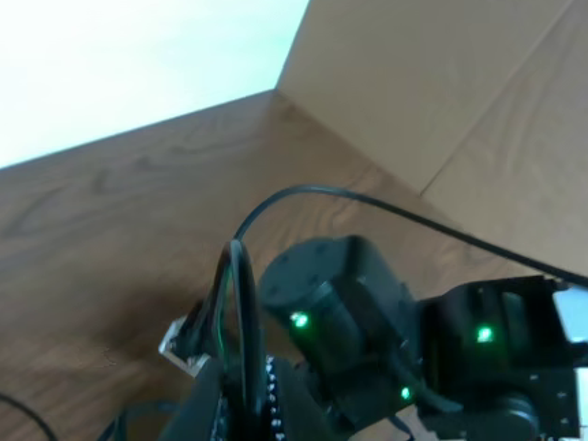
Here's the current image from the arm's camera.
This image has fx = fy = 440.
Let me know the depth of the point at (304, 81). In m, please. 0.99 metres
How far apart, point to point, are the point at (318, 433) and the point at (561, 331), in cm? 23 centimetres
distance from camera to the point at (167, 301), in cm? 52 centimetres
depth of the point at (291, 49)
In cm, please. 98 centimetres
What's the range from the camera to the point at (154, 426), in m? 0.41 metres
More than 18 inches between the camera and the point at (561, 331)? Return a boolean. false
